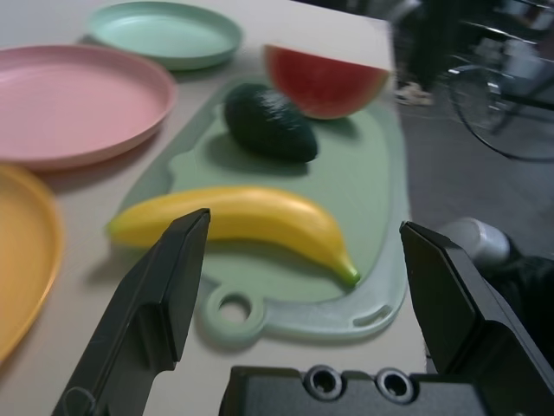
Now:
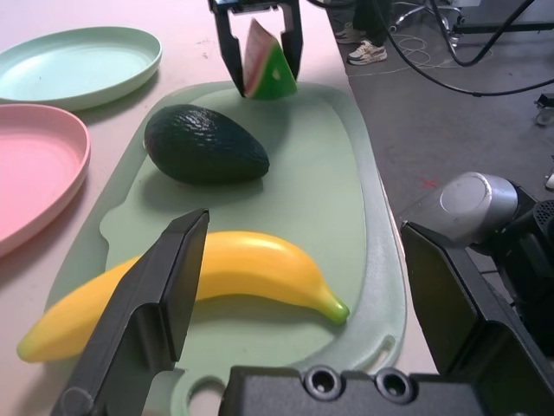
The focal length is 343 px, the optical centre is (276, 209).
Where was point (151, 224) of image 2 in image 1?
[211, 173]
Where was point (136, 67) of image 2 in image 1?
[217, 47]
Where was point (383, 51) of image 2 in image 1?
[428, 97]
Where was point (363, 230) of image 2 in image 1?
[384, 224]
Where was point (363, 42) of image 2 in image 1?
[410, 84]
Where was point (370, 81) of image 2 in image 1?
[409, 121]
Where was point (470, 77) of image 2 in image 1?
[505, 143]
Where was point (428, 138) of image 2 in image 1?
[450, 189]
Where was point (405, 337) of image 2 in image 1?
[399, 310]
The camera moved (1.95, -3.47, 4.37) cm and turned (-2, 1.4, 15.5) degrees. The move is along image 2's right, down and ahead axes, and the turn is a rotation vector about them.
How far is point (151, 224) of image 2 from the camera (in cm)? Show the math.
Match in image 1: (211, 173)
Lens distortion: small
Corrected for the turn = (211, 173) rotated by (2, -1.4, -15.5) degrees = (193, 181)
Shift in y = 181 - 224 = -43 px
Pixels from centre = 181 - 209 = -28 px
Depth = (focal length · move down - pixels from centre · move ahead) / shift = (343 · (-3.47) - (-28) · 4.37) / (-43) = (-1190.21 - (-122.36)) / (-43) = -1067.85 / (-43) = 24.8 cm
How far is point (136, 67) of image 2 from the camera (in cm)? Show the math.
Match in image 1: (217, 47)
Lens distortion: small
Corrected for the turn = (217, 47) rotated by (2, -1.4, -15.5) degrees = (164, 55)
Shift in x = 164 - 136 = 28 px
Pixels from centre = 164 - 276 = -112 px
Depth = (focal length · move right - pixels from centre · move ahead) / shift = (343 · 1.95 - (-112) · 4.37) / 28 = (668.85 - (-489.44)) / 28 = 1158.29 / 28 = 41.4 cm
